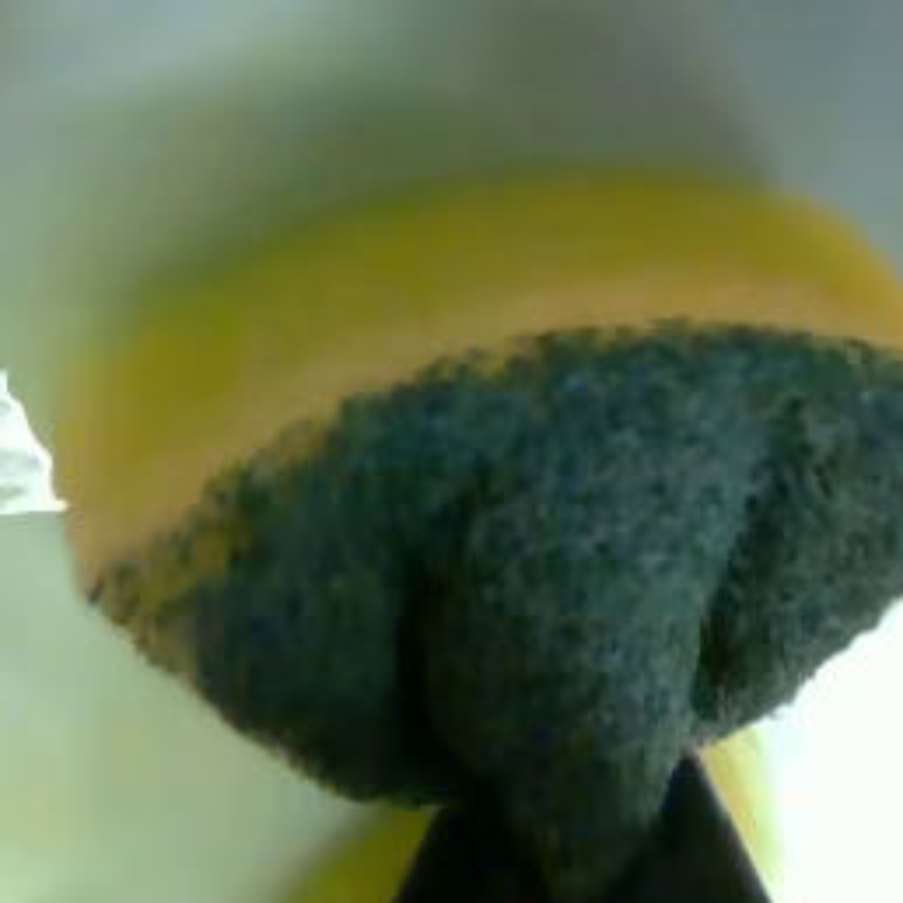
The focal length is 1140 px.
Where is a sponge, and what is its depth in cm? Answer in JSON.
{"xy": [512, 474], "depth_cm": 7.6}
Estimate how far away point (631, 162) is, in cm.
9.3
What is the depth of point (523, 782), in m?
0.07
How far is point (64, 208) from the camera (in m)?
0.08
